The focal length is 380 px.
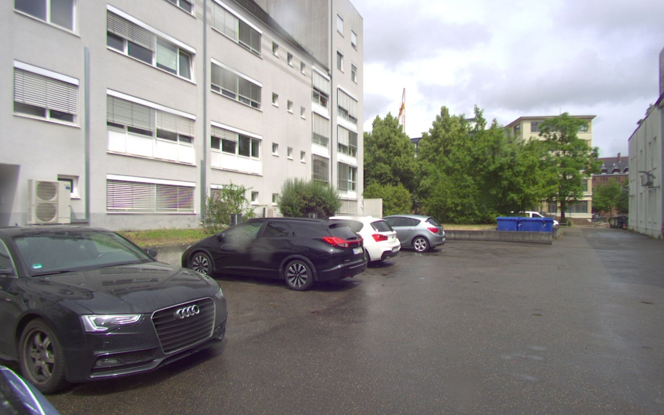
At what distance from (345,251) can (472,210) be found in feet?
73.4

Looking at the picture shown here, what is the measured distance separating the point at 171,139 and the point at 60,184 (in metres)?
7.50

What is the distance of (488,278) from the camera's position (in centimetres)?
883

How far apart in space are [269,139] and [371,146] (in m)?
25.9

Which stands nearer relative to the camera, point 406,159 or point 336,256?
point 336,256

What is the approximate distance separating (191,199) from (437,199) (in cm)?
1795

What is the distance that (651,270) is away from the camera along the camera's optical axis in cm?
985

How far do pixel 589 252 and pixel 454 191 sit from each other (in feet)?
45.9

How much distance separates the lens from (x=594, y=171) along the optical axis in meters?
49.8

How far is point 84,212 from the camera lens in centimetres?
1311

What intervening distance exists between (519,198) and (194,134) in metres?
21.8

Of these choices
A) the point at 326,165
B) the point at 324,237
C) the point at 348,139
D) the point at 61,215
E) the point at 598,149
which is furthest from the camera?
the point at 598,149

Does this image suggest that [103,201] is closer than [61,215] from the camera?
No

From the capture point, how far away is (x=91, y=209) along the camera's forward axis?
13323mm

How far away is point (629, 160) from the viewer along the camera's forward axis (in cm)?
3743

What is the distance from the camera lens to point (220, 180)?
1913cm

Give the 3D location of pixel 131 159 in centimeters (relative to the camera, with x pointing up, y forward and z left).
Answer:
(183, 1473, 783)

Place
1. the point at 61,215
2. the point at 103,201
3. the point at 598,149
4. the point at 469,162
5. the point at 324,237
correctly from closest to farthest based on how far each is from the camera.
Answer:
the point at 324,237
the point at 61,215
the point at 103,201
the point at 469,162
the point at 598,149

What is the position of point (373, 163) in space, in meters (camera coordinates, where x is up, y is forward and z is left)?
(5.08, 45.14, -4.95)

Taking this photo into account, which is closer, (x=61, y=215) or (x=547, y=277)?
(x=547, y=277)

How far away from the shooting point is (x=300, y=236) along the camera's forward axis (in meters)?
7.68

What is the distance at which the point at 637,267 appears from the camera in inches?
417

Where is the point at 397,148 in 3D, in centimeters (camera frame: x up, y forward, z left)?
(673, 4382, -757)
